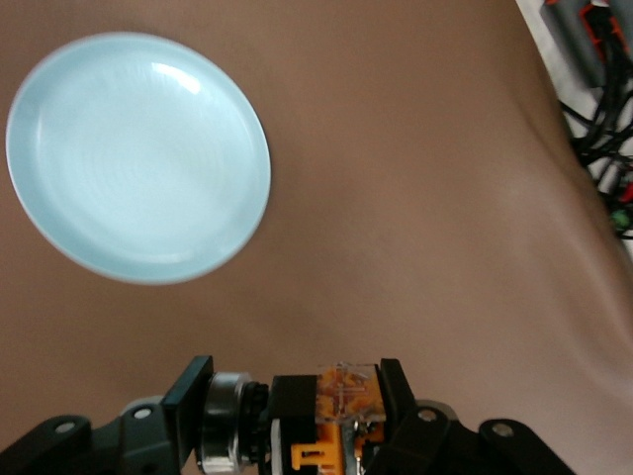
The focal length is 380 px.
camera-to-switch near (341, 408) distance:
12.6 cm
point (43, 325) depth (from camera):
33.1 cm
farther item, point (398, 213) vs the blue plate near (138, 159):
point (398, 213)
